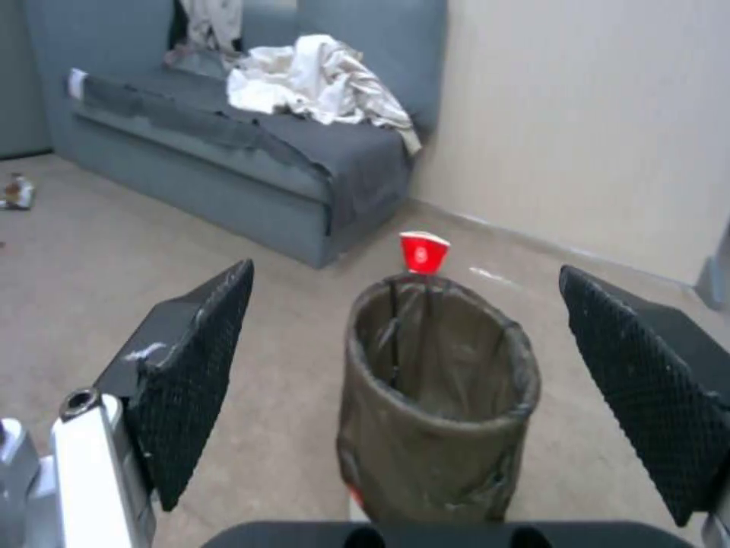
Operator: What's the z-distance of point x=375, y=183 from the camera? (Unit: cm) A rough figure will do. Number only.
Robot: 126
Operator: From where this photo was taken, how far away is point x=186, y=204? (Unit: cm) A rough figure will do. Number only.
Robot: 134
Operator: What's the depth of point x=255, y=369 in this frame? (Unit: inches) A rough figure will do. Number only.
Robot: 31
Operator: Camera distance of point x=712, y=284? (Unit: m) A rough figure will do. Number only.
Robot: 1.33
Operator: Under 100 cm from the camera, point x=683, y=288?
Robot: No
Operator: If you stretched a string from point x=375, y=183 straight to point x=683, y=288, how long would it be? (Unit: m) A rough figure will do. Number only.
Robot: 1.19
